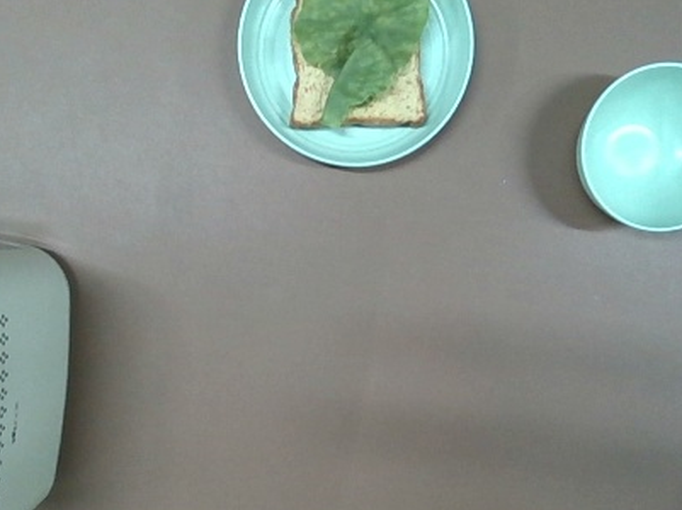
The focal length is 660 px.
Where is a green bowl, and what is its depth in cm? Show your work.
Location: (660, 150)
Endpoints: (661, 63), (661, 230)
Size in pixels = 230 - 63 = 167 px
Actual size ~ 13.6 cm
Distance = focal length * actual size / size in pixels = 660 * 13.6 / 167 = 53.7 cm
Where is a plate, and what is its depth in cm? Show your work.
Location: (267, 73)
Endpoints: (238, 45), (473, 45)
Size in pixels = 473 - 238 = 235 px
Actual size ~ 20.0 cm
Distance = focal length * actual size / size in pixels = 660 * 20.0 / 235 = 56.2 cm
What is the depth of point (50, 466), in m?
0.587
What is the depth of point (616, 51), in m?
0.577
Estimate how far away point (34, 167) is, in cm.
59.2
